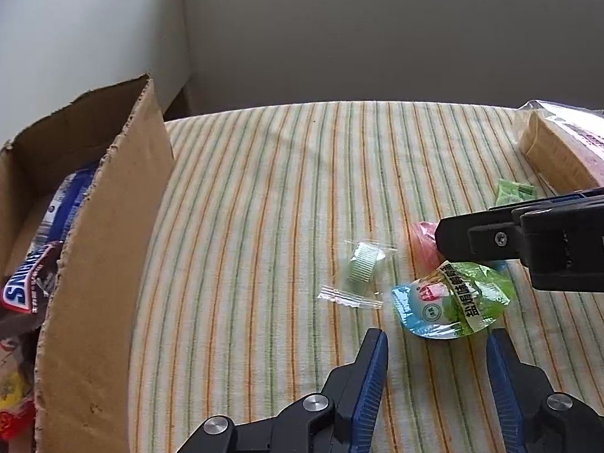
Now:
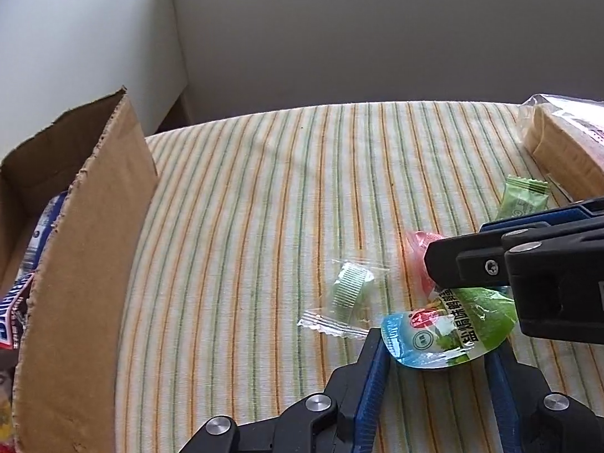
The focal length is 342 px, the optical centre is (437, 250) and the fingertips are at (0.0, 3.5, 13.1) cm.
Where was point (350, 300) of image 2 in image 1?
[364, 275]
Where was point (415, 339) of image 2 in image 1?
[424, 311]
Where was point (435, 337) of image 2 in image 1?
[442, 309]
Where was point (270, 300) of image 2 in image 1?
[287, 274]
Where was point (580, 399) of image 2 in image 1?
[575, 386]
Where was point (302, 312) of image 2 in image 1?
[317, 285]
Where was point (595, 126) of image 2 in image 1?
[585, 131]
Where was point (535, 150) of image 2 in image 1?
[528, 151]
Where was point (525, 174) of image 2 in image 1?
[519, 172]
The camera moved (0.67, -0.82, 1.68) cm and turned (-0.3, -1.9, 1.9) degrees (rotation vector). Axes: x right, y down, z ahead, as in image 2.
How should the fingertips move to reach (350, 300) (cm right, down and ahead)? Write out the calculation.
Match in image 1: (364, 275)
Lens distortion: small
With the camera's turn undone = (364, 275) rotated by (0.3, 1.9, -1.9) degrees = (377, 275)
Parallax in x = 377 - 350 = 27 px
Pixels from centre = 377 - 437 = -60 px
Depth = (focal length · move right - pixels from centre · move ahead) / parallax = (342 · 0.67 - (-60) · 1.68) / 27 = (229.14 - (-100.8)) / 27 = 329.94 / 27 = 12.2 cm
Right of the camera ≈ -3.2 cm
Down from the camera ≈ 1.9 cm
Offset = (right, down, depth) - fingertips = (-3.2, 1.9, 12.2) - (0.0, 3.5, 13.1) = (-3.2, -1.6, -0.9) cm
Would closing now pinch that exact spot? maybe
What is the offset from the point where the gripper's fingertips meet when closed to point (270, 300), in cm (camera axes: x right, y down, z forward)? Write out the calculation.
Match in image 1: (287, 274)
Lens distortion: too large to triangulate
Depth by eye ≈ 12.8 cm
Right of the camera ≈ -6.9 cm
Down from the camera ≈ 2.0 cm
Offset = (right, down, depth) - fingertips = (-6.9, 2.0, 12.8) - (0.0, 3.5, 13.1) = (-6.9, -1.5, -0.3) cm
Would closing now pinch that exact spot? no
